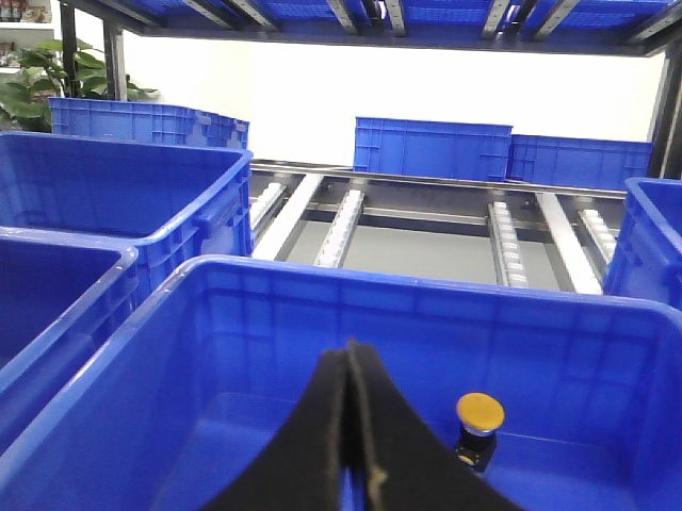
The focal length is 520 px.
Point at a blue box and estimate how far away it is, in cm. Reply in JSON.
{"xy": [150, 122], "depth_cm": 152.1}
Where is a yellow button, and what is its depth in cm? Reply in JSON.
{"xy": [480, 410], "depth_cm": 42.8}
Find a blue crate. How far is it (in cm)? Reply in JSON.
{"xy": [174, 201], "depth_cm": 82.4}
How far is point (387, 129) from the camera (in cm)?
136.7
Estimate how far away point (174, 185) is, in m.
0.811
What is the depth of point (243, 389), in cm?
53.5
